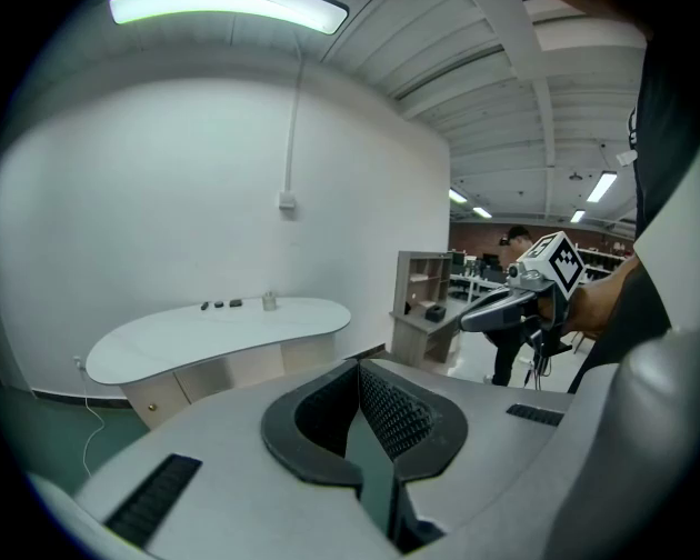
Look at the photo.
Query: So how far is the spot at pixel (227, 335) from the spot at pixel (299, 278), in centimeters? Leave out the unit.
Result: 61
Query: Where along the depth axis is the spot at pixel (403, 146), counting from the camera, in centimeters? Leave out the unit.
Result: 131
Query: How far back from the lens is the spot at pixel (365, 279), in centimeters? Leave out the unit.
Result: 140
